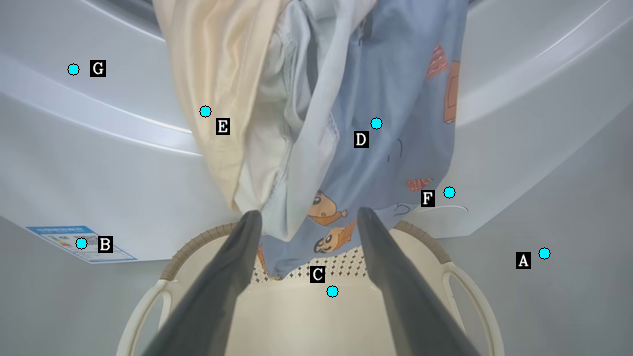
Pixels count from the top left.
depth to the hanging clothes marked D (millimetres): 146
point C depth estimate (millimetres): 349
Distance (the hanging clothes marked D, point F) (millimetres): 181
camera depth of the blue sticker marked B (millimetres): 271
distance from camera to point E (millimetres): 118
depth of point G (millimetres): 140
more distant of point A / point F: point A
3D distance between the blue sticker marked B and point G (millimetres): 231
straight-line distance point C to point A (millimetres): 375
